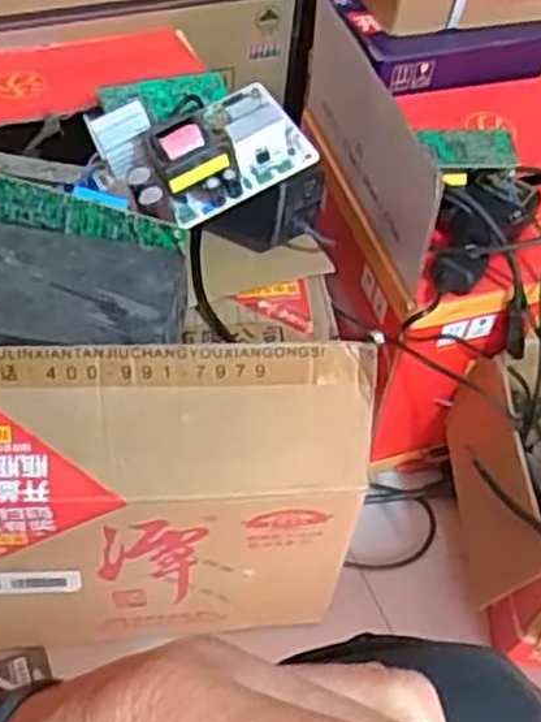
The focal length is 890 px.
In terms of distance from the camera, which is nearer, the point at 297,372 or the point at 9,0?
the point at 297,372

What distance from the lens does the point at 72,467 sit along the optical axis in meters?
0.612

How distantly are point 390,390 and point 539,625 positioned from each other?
24.9 cm

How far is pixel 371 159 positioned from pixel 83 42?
38.1 cm

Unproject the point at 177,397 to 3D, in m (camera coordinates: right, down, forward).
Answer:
(-0.062, 0.024, 0.598)

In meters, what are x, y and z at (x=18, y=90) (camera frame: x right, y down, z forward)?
(-0.257, -0.277, 0.898)

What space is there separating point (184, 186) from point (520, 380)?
38.1 centimetres

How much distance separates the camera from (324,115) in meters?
0.860

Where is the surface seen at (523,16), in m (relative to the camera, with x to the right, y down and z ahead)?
(0.277, -0.378, 0.958)

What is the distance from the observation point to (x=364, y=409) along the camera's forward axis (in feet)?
1.994

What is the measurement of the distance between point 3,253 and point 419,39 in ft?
1.765

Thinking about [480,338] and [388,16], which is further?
[388,16]

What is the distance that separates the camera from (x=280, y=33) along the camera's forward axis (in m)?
1.064

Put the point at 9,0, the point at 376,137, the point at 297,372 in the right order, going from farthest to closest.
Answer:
the point at 9,0 → the point at 376,137 → the point at 297,372

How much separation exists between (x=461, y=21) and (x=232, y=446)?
0.579 m

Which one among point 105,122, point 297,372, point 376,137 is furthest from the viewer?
point 376,137

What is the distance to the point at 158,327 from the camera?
610 millimetres

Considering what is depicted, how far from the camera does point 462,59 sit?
94.1cm

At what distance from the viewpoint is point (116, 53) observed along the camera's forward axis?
0.997 meters

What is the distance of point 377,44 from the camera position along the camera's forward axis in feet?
3.048

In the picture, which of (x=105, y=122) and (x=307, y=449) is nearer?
(x=307, y=449)

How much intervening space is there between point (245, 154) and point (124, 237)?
0.116 m

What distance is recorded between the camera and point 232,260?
0.754m
